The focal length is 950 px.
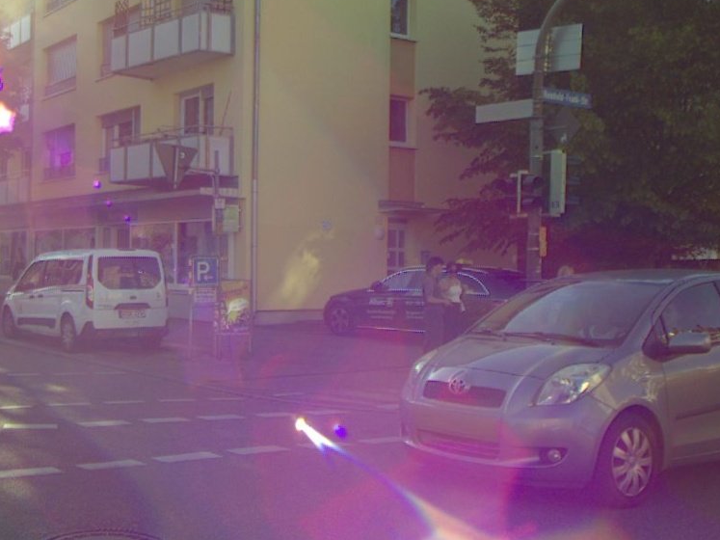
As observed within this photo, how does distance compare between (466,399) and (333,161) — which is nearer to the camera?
(466,399)

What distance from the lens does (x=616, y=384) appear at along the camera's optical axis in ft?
22.1

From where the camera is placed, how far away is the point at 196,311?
887 inches

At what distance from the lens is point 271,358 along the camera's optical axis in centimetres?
1451

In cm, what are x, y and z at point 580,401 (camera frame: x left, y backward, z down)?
(-139, -667, 82)

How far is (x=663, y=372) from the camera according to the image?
22.6 ft

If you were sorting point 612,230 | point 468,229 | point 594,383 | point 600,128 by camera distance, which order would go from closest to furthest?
point 594,383
point 600,128
point 612,230
point 468,229

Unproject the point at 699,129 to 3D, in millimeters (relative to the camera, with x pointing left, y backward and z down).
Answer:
(-6100, -19269, -2527)

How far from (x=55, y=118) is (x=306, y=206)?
37.9ft

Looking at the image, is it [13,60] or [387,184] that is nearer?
[387,184]

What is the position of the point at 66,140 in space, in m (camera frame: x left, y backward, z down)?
(9.49, -29.62, -4.06)

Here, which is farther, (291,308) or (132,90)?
(132,90)

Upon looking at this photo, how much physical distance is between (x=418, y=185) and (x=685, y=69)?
704 cm

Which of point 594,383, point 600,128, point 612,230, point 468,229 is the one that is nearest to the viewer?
point 594,383

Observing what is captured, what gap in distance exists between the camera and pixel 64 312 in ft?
53.0

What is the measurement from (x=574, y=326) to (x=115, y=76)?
71.4 feet

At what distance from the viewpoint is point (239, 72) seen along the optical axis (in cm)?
2209

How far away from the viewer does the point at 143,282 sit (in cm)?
1643

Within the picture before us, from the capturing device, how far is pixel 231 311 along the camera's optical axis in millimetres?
15950

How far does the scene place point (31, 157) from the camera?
3131cm

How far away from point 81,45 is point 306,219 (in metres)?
10.3

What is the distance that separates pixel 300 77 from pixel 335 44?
4.84 ft

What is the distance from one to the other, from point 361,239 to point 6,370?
14.0m
